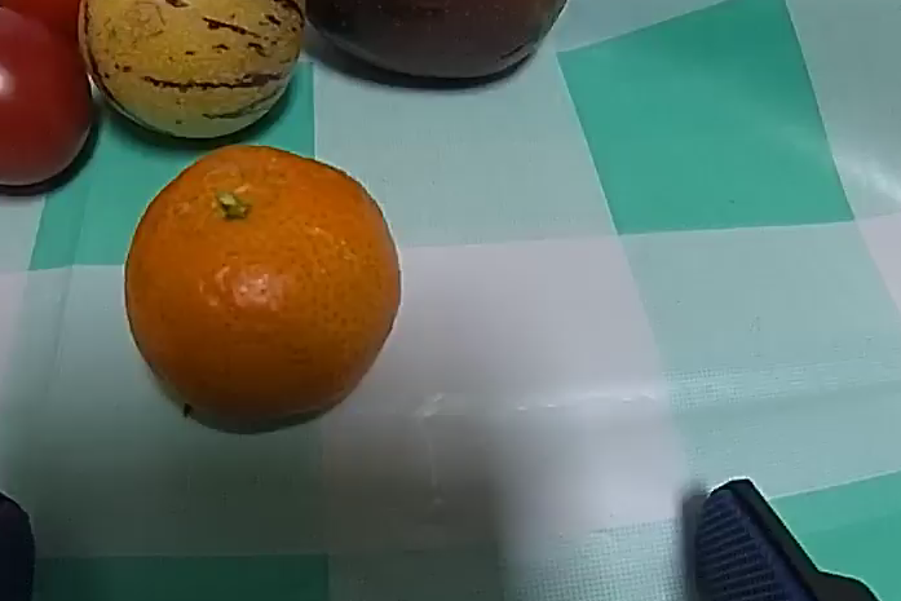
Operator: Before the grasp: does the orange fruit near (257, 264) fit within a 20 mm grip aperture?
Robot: no
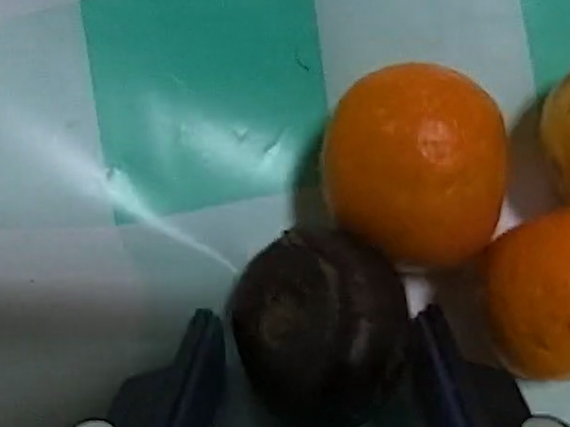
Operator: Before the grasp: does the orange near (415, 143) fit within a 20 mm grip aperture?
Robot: no
